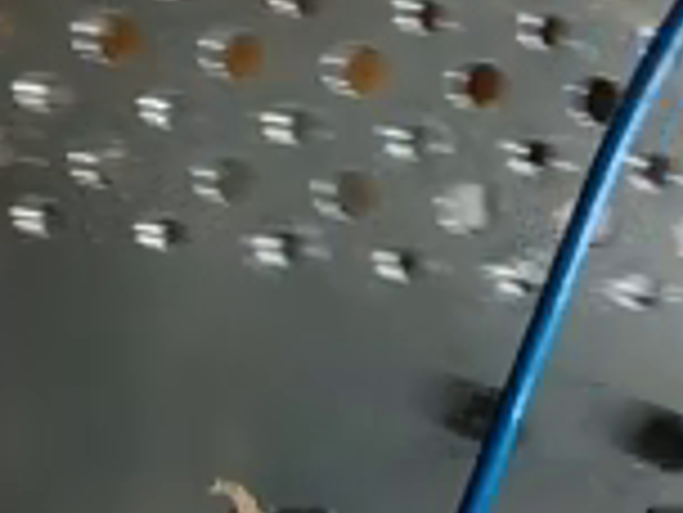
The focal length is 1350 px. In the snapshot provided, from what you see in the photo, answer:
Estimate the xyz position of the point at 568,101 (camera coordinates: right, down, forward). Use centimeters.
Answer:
(3.7, -2.5, 22.1)

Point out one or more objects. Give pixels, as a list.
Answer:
- blue cable (568,263)

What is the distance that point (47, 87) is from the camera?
0.749ft

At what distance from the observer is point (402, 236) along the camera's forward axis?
22.6cm

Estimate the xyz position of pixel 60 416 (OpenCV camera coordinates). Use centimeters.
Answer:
(-4.7, 2.7, 23.4)

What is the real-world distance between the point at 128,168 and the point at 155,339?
0.028 metres

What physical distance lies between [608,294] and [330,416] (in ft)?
0.169

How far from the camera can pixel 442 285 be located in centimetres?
22.6

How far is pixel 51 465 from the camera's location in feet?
0.770

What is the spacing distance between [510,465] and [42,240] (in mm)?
87

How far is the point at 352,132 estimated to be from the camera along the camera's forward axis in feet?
0.737

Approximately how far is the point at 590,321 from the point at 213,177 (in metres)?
0.067

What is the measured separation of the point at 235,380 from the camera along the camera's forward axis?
0.230m

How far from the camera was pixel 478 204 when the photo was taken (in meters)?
0.224

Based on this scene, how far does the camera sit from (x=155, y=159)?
0.228 m
